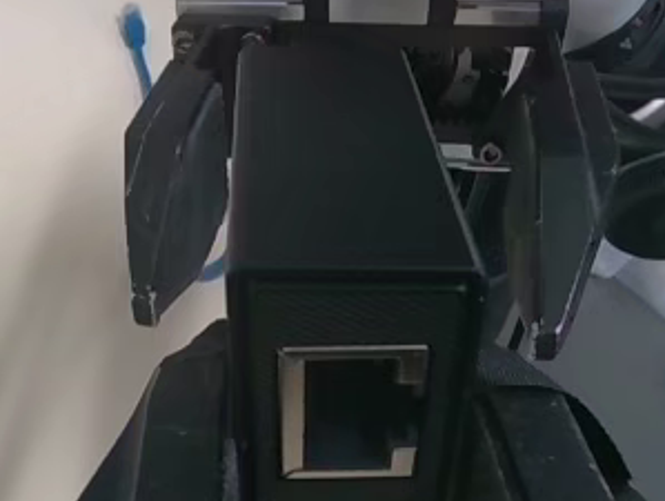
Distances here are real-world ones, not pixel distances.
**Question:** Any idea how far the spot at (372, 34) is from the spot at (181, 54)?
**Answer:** The straight-line distance between the spot at (372, 34) and the spot at (181, 54) is 1.4 inches.

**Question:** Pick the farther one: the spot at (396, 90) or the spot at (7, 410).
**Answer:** Between the spot at (396, 90) and the spot at (7, 410), the greater distance from the camera belongs to the spot at (7, 410).

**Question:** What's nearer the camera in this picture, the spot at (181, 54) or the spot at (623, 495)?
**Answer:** The nearer to the camera, of the spot at (181, 54) and the spot at (623, 495), is the spot at (623, 495).

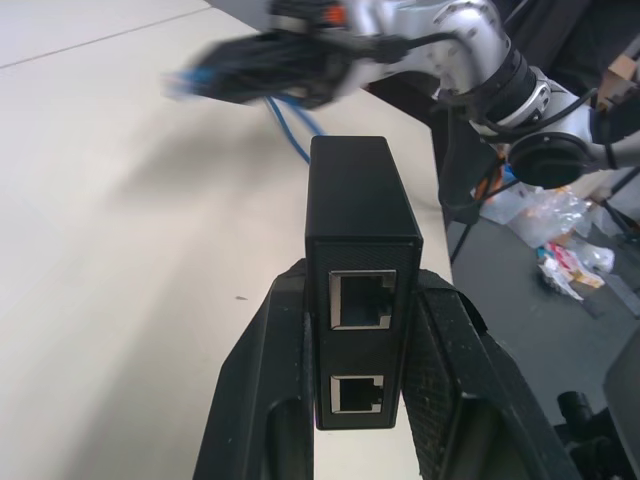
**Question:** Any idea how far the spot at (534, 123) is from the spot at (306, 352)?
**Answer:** The straight-line distance between the spot at (534, 123) and the spot at (306, 352) is 13.0 inches.

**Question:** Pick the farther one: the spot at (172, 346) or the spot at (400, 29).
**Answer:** Between the spot at (172, 346) and the spot at (400, 29), the greater distance from the camera belongs to the spot at (400, 29).

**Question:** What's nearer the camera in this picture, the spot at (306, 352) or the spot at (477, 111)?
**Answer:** The nearer to the camera, of the spot at (306, 352) and the spot at (477, 111), is the spot at (306, 352).

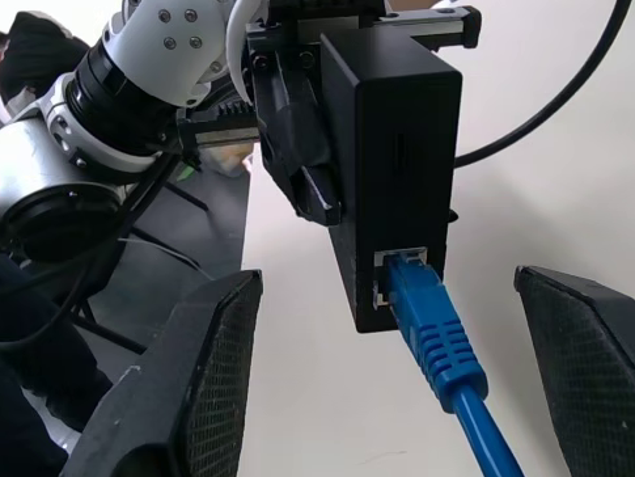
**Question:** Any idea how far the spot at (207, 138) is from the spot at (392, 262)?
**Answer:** The straight-line distance between the spot at (207, 138) and the spot at (392, 262) is 4.0 inches.

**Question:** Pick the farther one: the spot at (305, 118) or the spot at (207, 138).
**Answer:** Between the spot at (305, 118) and the spot at (207, 138), the greater distance from the camera belongs to the spot at (207, 138).

